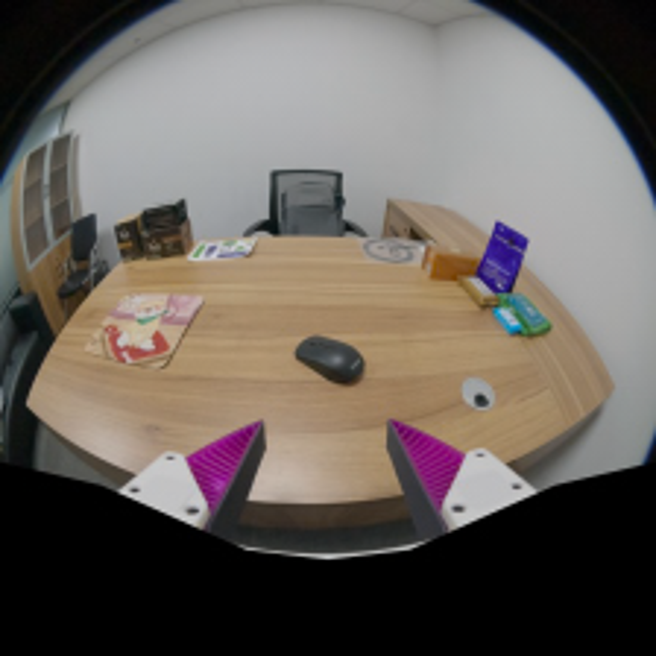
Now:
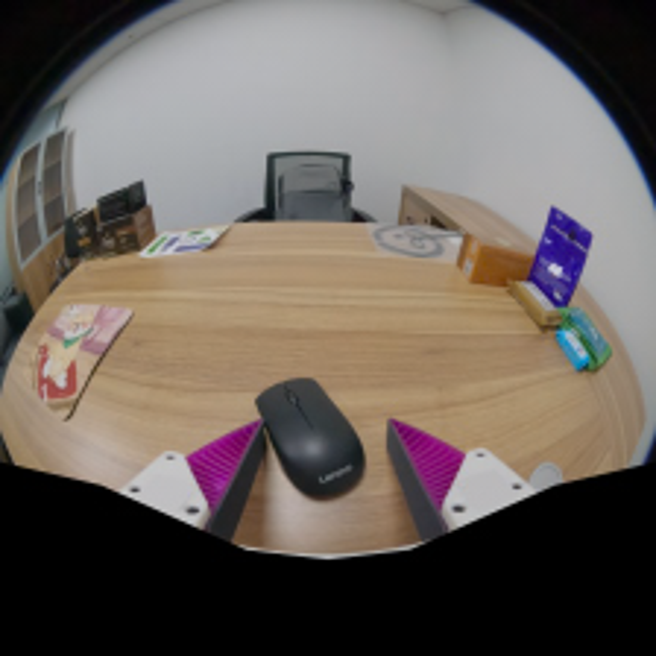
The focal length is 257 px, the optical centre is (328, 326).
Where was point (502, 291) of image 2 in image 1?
[453, 283]
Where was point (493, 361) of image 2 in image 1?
[439, 323]
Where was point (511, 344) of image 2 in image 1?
[453, 315]
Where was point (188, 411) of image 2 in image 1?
[268, 347]
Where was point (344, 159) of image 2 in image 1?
[337, 177]
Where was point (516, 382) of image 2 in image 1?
[454, 335]
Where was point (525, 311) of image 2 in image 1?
[470, 297]
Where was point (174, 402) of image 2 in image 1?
[257, 344]
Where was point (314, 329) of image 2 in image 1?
[332, 305]
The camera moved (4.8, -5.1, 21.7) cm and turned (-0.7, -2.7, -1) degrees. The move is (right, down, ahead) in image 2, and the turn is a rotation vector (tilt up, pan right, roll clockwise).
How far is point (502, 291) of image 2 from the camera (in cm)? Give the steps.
Same point in image 1: (453, 283)
Lens distortion: too large to triangulate
Depth ≈ 39.0 cm
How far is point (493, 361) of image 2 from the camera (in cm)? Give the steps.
Same point in image 1: (439, 323)
Lens distortion: too large to triangulate
Depth ≈ 26.4 cm
